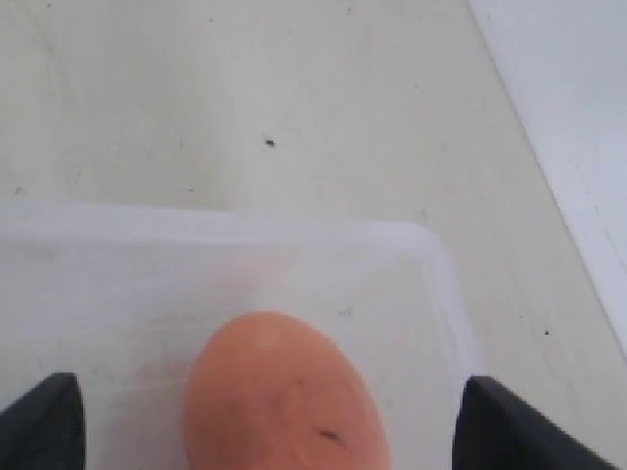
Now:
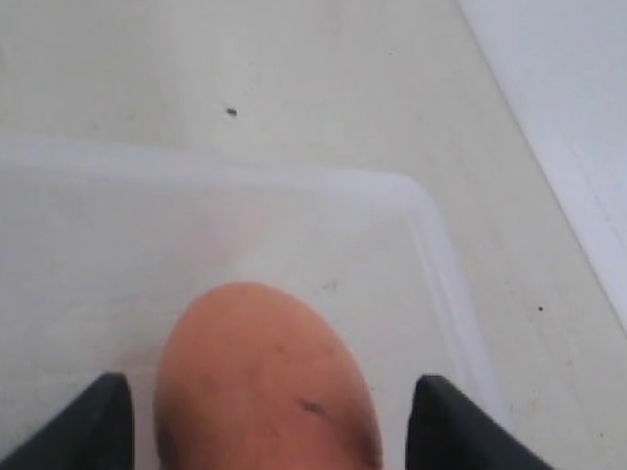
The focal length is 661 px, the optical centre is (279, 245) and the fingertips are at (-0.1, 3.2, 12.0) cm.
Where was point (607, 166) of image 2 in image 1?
[616, 199]
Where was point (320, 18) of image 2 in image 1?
[353, 49]
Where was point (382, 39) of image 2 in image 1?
[408, 69]
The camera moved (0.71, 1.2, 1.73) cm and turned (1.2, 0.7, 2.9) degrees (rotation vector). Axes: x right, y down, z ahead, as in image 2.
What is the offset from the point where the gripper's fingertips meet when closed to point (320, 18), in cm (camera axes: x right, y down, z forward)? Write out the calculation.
Same point in image 1: (353, 49)
Lens distortion: small
With the camera's turn undone = (353, 49) rotated by (-1.2, -0.7, -2.9) degrees = (335, 61)
Parallax in y = 61 − 18 = 43 px
Pixels from centre = 61 − 245 = -184 px
Depth = (focal length × move down − pixels from centre × move ahead) ÷ parallax = (661 × 1.2 − (-184) × 1.73) ÷ 43 = (793.2 − (-318.32)) ÷ 43 = 1111.52 ÷ 43 = 25.8 cm
Right of the camera = (x − centre x) × depth ÷ focal length = (320 − 279) × 25.8 ÷ 661 = 1.6 cm
Down from the camera = (y − centre y) × depth ÷ focal length = (18 − 245) × 25.8 ÷ 661 = -8.9 cm
Offset = (right, down, depth) − fingertips = (1.6, -8.9, 25.8) − (-0.1, 3.2, 12.0) = (1.7, -12.1, 13.8) cm
Would closing now pinch that exact spot? no
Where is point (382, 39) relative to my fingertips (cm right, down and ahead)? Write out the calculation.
Same point in image 1: (408, 69)
Lens distortion: small
With the camera's turn undone = (408, 69) rotated by (-1.2, -0.7, -2.9) degrees = (390, 78)
Parallax in y = 78 − 39 = 39 px
Pixels from centre = 78 − 245 = -167 px
Depth = (focal length × move down − pixels from centre × move ahead) ÷ parallax = (661 × 1.2 − (-167) × 1.73) ÷ 39 = (793.2 − (-288.91)) ÷ 39 = 1082.11 ÷ 39 = 27.7 cm
Right of the camera = (x − centre x) × depth ÷ focal length = (382 − 279) × 27.7 ÷ 661 = 4.3 cm
Down from the camera = (y − centre y) × depth ÷ focal length = (39 − 245) × 27.7 ÷ 661 = -8.6 cm
Offset = (right, down, depth) − fingertips = (4.3, -8.6, 27.7) − (-0.1, 3.2, 12.0) = (4.4, -11.8, 15.7) cm
Would closing now pinch that exact spot? no
